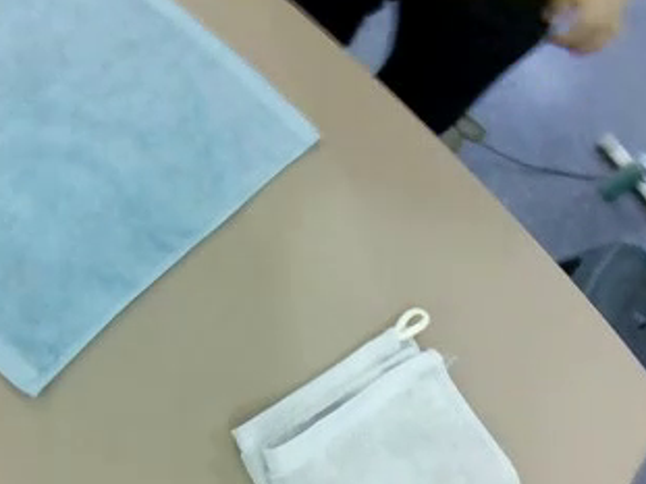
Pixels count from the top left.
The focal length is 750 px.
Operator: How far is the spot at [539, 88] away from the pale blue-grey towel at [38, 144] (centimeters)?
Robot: Around 176.2 cm.
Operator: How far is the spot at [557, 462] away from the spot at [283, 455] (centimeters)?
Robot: Around 27.8 cm.
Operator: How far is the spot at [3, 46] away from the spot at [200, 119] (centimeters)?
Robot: Around 18.7 cm.
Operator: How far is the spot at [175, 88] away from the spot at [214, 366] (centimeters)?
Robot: Around 24.8 cm.
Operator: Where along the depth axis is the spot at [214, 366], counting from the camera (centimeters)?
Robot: Around 56.5 cm.
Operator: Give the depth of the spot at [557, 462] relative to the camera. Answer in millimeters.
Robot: Around 644 mm.
